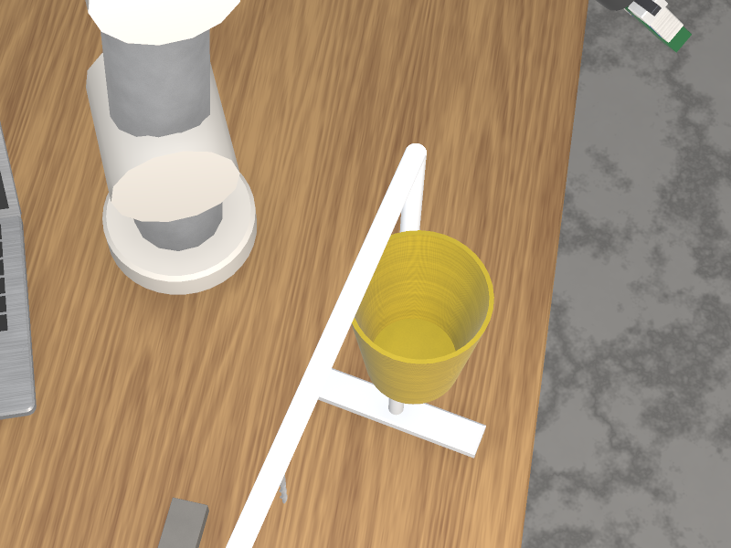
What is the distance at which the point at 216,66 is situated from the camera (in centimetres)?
150.8

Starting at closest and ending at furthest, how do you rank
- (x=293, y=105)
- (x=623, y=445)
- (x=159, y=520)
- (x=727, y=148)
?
(x=159, y=520) < (x=293, y=105) < (x=623, y=445) < (x=727, y=148)

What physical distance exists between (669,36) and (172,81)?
44.0 centimetres

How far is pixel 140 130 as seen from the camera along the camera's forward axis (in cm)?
119.5

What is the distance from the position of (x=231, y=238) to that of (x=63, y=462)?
9.92 inches

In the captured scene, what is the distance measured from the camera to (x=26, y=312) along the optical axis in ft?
4.49

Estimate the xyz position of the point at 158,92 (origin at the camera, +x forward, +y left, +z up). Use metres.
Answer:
(1.146, 0.158, 0.139)

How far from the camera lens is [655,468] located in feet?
7.48

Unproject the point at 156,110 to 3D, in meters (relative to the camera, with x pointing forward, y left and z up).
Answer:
(1.167, 0.163, 0.127)

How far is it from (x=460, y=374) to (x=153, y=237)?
306 mm

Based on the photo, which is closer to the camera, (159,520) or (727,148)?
(159,520)

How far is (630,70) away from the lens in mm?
2609

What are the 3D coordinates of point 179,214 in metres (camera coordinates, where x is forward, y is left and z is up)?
(1.279, 0.159, 0.051)

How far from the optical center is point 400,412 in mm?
1326

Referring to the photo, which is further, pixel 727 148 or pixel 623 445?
pixel 727 148

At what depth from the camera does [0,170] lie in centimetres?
138.7

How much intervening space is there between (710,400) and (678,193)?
37.2 cm

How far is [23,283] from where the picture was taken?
138.2 centimetres

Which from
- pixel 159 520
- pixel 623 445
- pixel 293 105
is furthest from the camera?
pixel 623 445

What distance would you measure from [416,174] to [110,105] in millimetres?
371

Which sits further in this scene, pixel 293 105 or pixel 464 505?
pixel 293 105

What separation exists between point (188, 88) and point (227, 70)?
0.35 m

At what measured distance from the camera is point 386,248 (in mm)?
946
